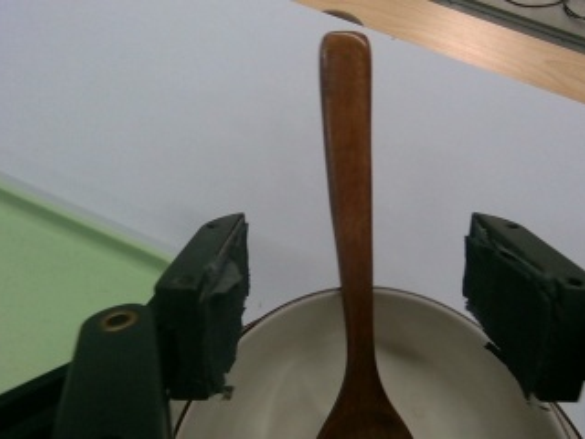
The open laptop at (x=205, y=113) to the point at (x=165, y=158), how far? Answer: There isn't an open laptop in this view.
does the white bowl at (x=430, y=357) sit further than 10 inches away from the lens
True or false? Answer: false
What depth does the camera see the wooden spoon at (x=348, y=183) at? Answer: approx. 4.8 inches
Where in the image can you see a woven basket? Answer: The camera can't see the woven basket from here.
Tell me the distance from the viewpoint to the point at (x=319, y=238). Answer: approx. 8.6 inches
